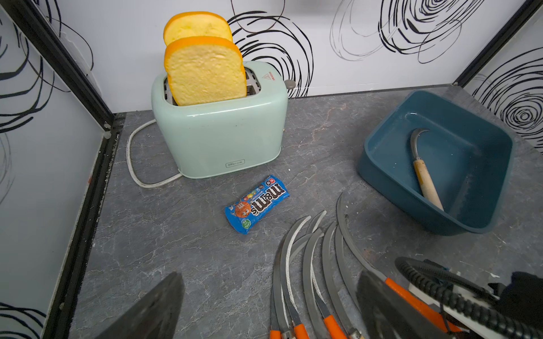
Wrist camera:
Query: Tapping the orange-handled sickle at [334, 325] on its right side as the camera sees it: will that move the orange-handled sickle away from the toaster?
Result: No
Query: Splitting the image with a vertical line between the orange-handled sickle and the toaster, is the toaster in the left or right part?
Result: Left
